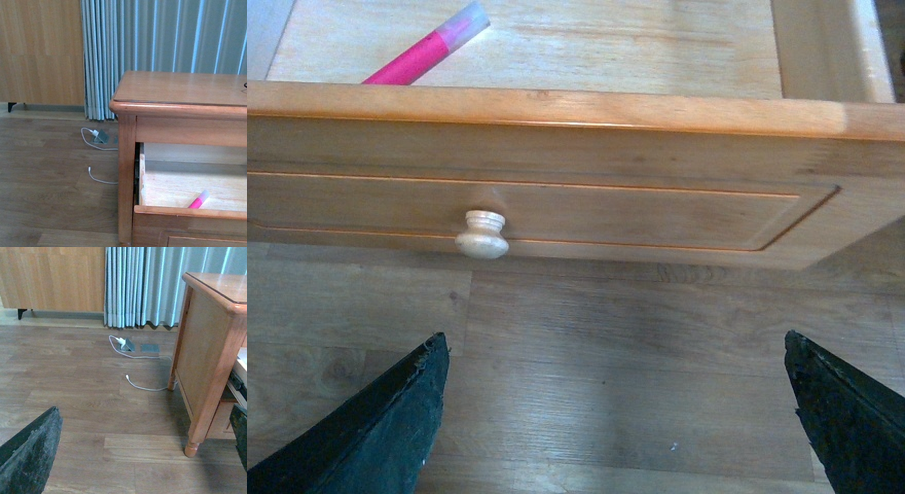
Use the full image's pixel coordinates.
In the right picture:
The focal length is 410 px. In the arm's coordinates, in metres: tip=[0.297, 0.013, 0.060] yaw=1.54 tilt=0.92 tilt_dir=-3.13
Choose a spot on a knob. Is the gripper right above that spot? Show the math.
Knob: at (482, 233)
Going straight down, the gripper lands at: (597, 405)
Offset right in the picture ≈ -0.054 m
Offset up in the picture ≈ 0.061 m
Picture right, in the arm's axes = (cos(yaw), sin(yaw)) = (cos(1.54), sin(1.54)) = (0.031, 1.000)
Picture up, in the arm's axes = (-sin(yaw), cos(yaw)) = (-1.000, 0.031)
Move = offset right × picture right + offset up × picture up = -0.054 × (0.031, 1.000) + 0.061 × (-1.000, 0.031) = (-0.063, -0.052) m
Target = tip + move = (0.297, 0.013) + (-0.063, -0.052) = (0.234, -0.039) m
Distance to move = √((-0.063)² + (-0.052)²) = 0.082 m
Lined up (within 0.02 m)? 0.082 ≥ 0.02, so no
